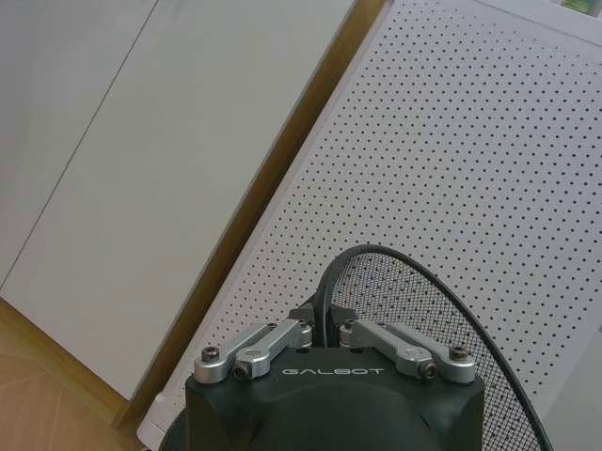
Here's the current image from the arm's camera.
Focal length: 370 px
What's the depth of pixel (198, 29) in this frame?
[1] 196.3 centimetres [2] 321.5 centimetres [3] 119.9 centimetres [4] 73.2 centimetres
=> [4] 73.2 centimetres
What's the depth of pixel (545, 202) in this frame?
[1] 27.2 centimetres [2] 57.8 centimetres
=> [2] 57.8 centimetres
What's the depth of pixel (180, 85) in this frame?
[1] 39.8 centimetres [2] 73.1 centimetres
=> [2] 73.1 centimetres
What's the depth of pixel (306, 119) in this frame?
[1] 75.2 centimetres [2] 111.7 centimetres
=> [1] 75.2 centimetres
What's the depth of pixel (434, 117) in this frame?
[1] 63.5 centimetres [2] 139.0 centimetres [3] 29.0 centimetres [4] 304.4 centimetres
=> [1] 63.5 centimetres
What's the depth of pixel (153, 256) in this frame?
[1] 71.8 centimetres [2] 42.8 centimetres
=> [1] 71.8 centimetres
